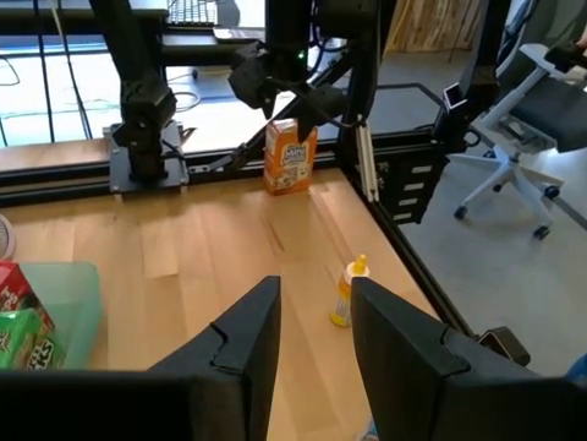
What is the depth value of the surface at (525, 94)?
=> about 179.0 cm
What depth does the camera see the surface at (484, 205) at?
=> about 210.4 cm
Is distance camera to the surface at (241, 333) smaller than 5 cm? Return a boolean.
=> false
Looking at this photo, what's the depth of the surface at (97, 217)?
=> about 60.7 cm
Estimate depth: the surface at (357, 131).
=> about 71.0 cm
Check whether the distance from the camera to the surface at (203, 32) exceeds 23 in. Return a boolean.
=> true
